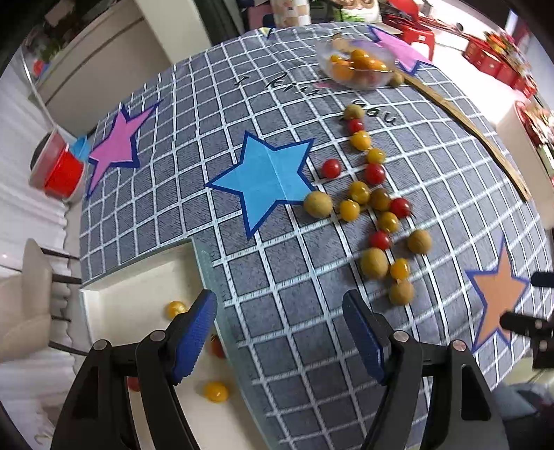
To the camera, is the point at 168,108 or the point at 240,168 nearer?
the point at 240,168

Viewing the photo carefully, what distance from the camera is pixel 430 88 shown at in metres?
0.239

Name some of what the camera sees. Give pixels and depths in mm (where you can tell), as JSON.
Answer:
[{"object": "glass fruit bowl", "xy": [356, 67]}, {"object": "checked star-print tablecloth", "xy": [277, 277], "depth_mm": 194}, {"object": "cushioned chair", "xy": [22, 298]}]

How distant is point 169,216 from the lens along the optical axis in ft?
0.757

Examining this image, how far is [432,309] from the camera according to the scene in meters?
0.160

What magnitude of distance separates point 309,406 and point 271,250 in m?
0.162

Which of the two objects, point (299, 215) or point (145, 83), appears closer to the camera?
point (299, 215)

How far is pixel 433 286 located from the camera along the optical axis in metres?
0.167

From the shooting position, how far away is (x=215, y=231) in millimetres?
216

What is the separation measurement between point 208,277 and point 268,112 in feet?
0.700

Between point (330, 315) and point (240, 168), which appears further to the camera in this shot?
point (240, 168)

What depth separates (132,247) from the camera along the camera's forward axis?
228 mm

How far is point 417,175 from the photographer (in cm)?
20.2

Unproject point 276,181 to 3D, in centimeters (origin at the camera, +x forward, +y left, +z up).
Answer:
(22.3, 0.0, 4.5)

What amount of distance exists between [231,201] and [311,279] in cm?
11.4

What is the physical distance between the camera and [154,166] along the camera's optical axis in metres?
0.255

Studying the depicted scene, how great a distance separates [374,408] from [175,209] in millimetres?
308

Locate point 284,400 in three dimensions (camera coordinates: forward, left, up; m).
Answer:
(0.156, -0.006, -0.168)
